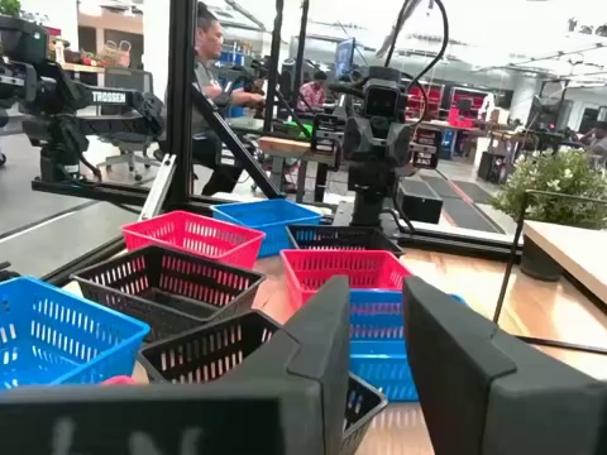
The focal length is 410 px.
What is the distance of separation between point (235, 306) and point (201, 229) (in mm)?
229

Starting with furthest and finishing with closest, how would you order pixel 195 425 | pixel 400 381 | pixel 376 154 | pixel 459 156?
pixel 459 156
pixel 376 154
pixel 400 381
pixel 195 425

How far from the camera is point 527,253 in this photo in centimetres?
68.2

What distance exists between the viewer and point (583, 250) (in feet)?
1.44

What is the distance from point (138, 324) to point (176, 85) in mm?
538

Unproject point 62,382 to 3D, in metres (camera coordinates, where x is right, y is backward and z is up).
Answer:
(-0.148, -0.268, -0.096)

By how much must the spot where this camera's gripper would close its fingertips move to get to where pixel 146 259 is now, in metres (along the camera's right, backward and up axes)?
(-0.199, -0.379, -0.018)

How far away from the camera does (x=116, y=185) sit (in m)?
0.82

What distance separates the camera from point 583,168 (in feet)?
2.26

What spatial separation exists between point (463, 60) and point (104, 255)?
375.1 cm

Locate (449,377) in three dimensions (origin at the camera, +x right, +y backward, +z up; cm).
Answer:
(2.7, -7.4, -2.8)

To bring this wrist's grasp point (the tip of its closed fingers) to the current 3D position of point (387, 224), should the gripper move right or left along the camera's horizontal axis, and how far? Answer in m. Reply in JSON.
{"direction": "right", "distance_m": 0.118}

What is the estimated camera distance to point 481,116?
3.52 m

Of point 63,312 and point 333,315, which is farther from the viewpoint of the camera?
point 63,312

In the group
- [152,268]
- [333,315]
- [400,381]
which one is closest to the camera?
[333,315]

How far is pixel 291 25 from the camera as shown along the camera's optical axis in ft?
7.83

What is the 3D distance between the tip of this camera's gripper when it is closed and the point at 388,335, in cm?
36.2

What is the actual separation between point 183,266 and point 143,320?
0.330 ft

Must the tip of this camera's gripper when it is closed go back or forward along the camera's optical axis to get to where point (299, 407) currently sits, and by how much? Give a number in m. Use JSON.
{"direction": "back", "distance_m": 0.064}

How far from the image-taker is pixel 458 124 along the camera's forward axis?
3.57 metres

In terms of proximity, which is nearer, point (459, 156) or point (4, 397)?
point (4, 397)

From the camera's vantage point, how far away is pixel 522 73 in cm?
348.7

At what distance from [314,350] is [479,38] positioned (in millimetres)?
4089

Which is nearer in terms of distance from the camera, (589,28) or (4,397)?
(4,397)

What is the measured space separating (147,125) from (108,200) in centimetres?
16.0

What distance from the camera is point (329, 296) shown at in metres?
0.09

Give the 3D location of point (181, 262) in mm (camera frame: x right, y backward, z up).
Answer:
(-138, -488, -40)
